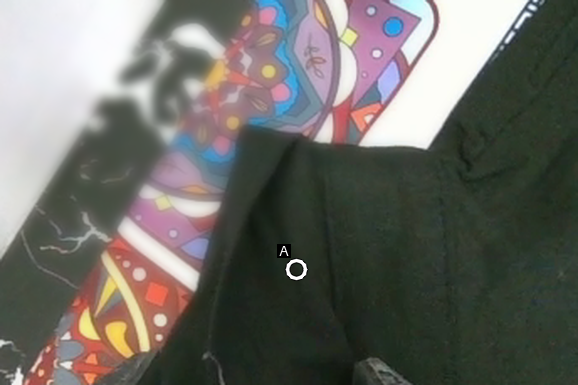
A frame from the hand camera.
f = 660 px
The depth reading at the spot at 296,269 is 16.8 centimetres.
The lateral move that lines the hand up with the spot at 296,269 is 1.0 centimetres right.
